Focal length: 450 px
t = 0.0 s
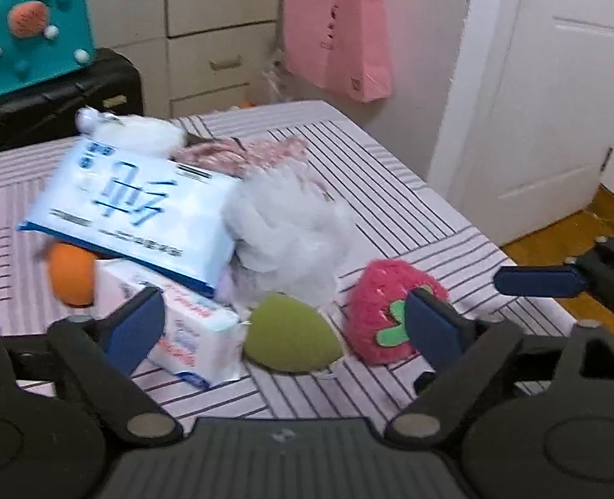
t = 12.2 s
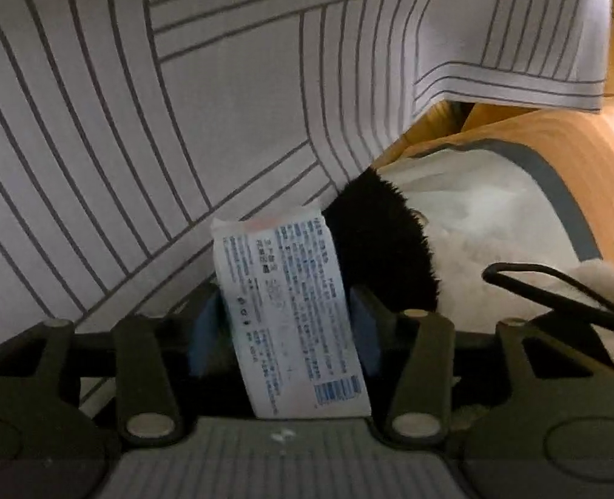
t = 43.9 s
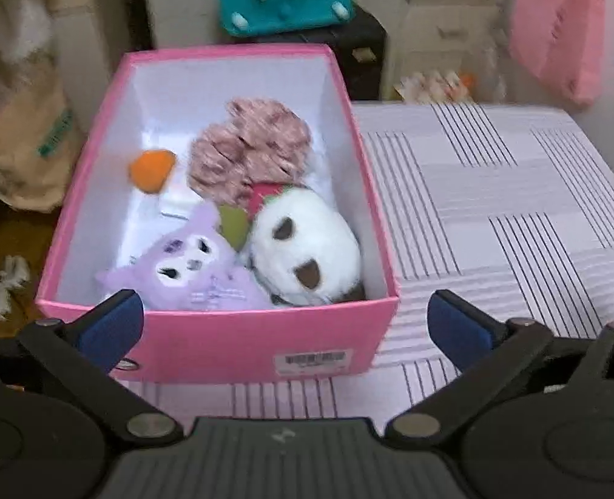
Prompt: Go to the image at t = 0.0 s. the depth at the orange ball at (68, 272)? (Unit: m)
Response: roughly 0.238 m

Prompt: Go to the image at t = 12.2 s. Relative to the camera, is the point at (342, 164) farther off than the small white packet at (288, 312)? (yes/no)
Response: yes

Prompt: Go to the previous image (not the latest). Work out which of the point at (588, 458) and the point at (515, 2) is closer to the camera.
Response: the point at (588, 458)

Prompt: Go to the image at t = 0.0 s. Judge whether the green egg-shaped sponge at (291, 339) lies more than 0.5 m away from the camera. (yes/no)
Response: no

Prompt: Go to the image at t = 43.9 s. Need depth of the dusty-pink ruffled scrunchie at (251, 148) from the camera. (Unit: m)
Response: roughly 0.389 m

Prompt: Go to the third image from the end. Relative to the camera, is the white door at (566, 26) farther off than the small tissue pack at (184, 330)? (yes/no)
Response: yes

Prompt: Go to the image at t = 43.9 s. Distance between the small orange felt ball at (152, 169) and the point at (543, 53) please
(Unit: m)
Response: roughly 1.017 m

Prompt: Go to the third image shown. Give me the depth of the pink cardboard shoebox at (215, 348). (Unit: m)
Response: roughly 0.267 m

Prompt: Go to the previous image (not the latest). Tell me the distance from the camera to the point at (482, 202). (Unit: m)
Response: roughly 0.383 m

